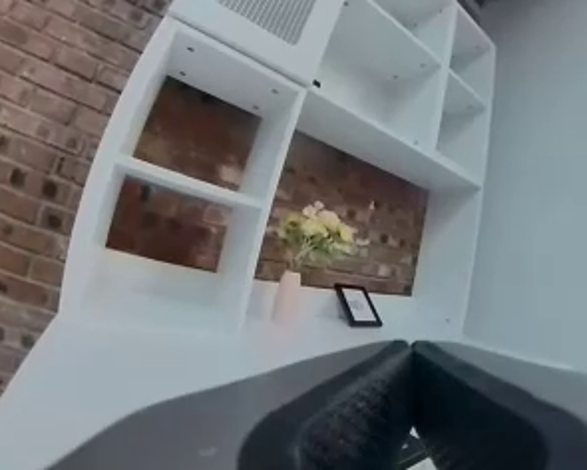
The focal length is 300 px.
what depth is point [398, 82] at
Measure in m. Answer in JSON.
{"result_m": 0.906}
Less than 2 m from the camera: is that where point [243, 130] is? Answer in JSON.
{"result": true}
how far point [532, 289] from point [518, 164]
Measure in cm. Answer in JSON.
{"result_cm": 53.8}
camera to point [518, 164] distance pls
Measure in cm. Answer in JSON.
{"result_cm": 98.2}
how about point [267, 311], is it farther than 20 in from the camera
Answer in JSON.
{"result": true}
